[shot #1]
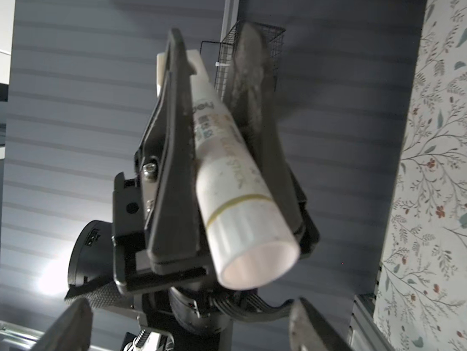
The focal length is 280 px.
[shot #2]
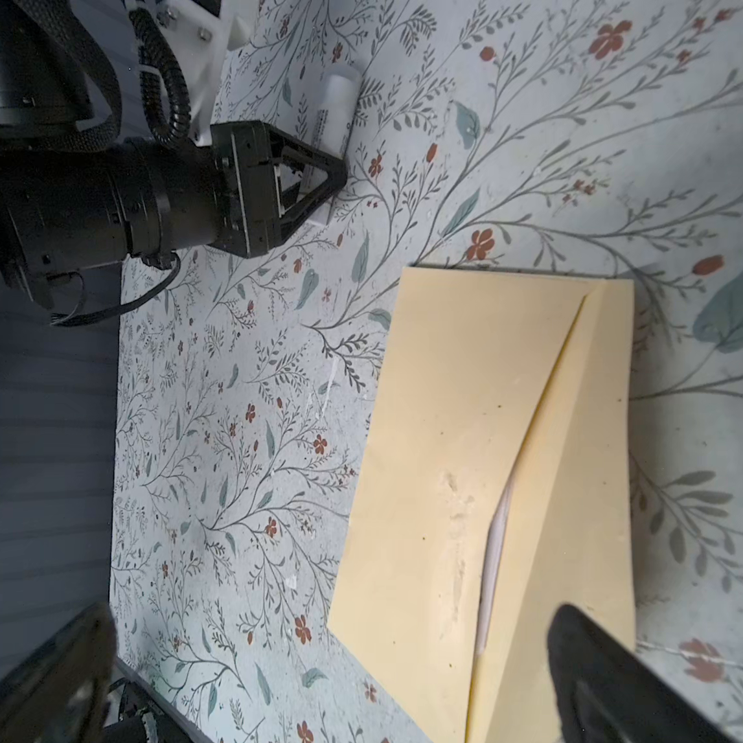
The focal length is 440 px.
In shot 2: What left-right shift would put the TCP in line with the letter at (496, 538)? Right: 79 mm
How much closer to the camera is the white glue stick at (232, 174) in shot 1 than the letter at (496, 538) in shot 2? 108 mm
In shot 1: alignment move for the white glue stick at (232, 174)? Right: 15 mm, up: 38 mm
